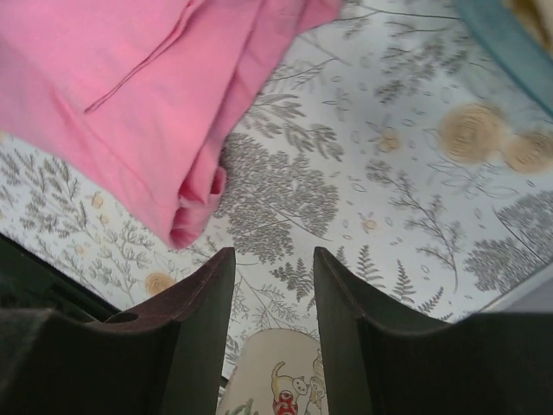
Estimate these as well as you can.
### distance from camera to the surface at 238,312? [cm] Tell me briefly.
Relative to the camera, the surface at 238,312 sits at a depth of 33.8 centimetres.

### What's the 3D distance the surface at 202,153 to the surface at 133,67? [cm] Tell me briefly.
From the surface at 202,153 to the surface at 133,67 it is 7.5 centimetres.

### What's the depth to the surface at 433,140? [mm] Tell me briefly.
The z-distance from the camera to the surface at 433,140 is 232 millimetres.

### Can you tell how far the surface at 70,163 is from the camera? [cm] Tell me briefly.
The camera sees the surface at 70,163 at a depth of 29.4 centimetres.

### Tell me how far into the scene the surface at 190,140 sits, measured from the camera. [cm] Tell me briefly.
The estimated depth of the surface at 190,140 from the camera is 23.3 centimetres.

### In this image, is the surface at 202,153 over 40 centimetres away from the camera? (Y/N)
N

